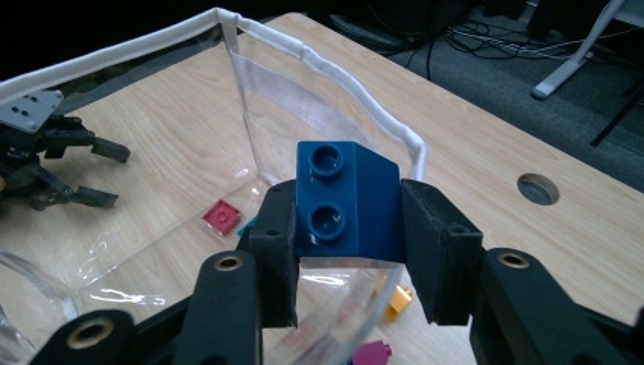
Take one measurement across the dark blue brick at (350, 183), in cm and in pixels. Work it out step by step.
True span ≈ 3.2 cm
Edge pixels: (349, 255), (351, 141)
Apparent span = √((351 − 349)² + (255 − 141)²) = 114 px
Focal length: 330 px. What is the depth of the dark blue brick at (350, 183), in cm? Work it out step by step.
Depth = focal length × true span ÷ apparent span = 330 × 3.2 ÷ 114 = 9.3 cm
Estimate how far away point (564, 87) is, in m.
1.58
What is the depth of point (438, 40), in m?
1.81
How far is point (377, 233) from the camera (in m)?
0.09
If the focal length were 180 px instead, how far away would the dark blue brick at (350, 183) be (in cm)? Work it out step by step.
Depth = focal length × true span ÷ apparent span = 180 × 3.2 ÷ 114 = 5.1 cm
